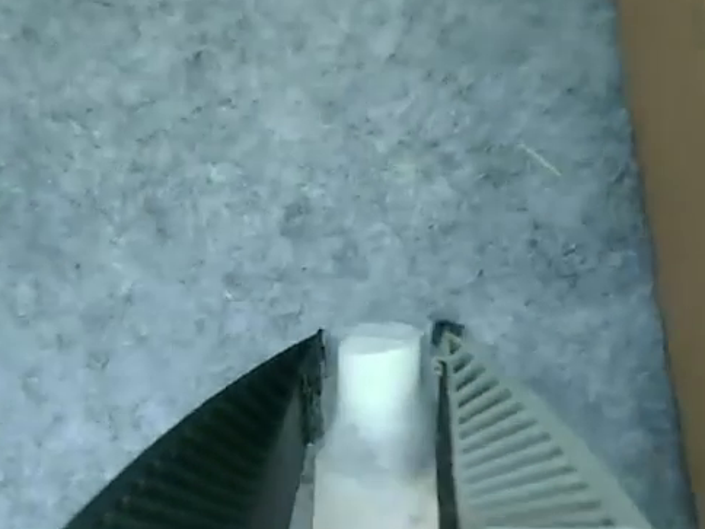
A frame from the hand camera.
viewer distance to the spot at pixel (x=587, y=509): 0.084 metres
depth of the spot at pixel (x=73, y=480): 0.127 metres
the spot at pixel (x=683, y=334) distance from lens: 0.103 metres
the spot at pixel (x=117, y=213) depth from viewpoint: 0.110 metres
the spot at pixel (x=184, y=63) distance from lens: 0.102 metres
